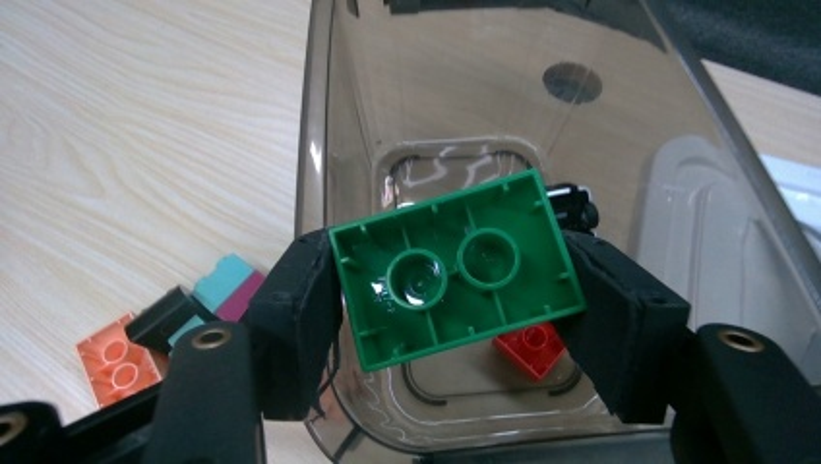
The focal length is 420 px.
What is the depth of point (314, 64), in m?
0.17
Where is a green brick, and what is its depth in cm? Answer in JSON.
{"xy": [456, 271], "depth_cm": 8.5}
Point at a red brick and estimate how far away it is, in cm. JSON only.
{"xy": [527, 347], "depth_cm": 22.5}
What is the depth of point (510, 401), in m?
0.23
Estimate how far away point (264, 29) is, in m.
0.38
